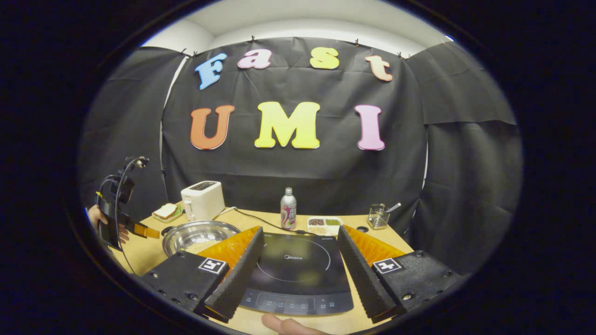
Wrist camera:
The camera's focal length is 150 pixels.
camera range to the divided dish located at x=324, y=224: 61.6 centimeters
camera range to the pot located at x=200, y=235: 39.6 centimeters
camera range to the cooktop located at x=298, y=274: 28.3 centimeters
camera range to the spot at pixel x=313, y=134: 82.5 centimeters
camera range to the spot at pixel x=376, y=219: 54.6 centimeters
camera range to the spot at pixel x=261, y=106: 80.8 centimeters
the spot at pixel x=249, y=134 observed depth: 81.7 centimeters
